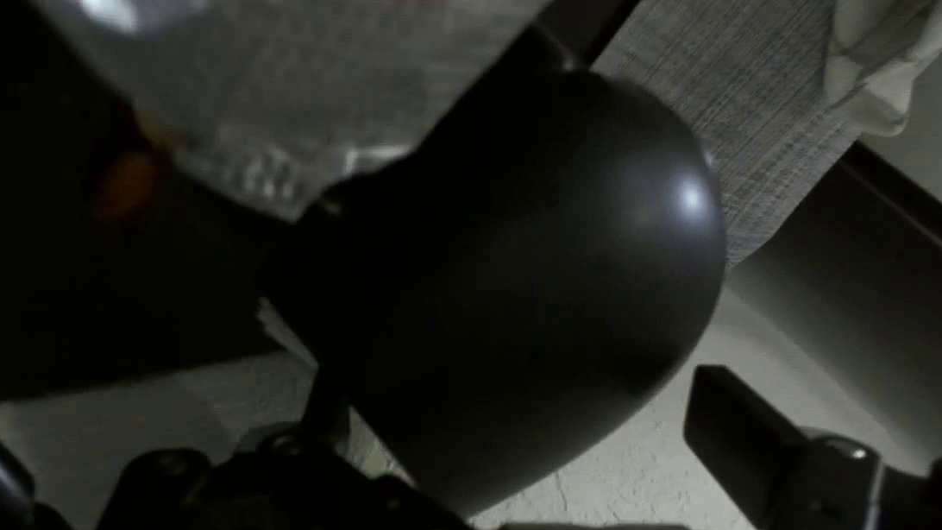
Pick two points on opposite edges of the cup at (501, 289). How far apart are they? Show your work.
Real size ~ 9.4 cm
Opposite edges: (342, 398), (703, 151)
Size in pixels = sqrt((703 - 342)**2 + (398 - 151)**2) = 437 px
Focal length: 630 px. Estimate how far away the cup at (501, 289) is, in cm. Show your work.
Depth = focal length * real size / size in pixels = 630 * 9.4 / 437 = 13.6 cm
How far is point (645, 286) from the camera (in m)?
0.13
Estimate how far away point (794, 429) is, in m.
0.12
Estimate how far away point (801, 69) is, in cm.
30.2
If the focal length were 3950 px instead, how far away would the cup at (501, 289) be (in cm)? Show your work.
Depth = focal length * real size / size in pixels = 3950 * 9.4 / 437 = 85.0 cm
